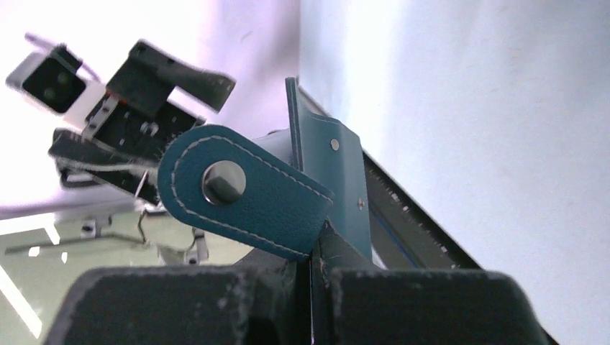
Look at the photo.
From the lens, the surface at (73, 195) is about 31.4 inches away.
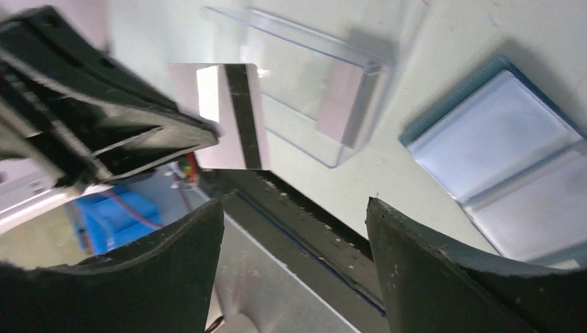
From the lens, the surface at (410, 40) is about 10.0 inches away.
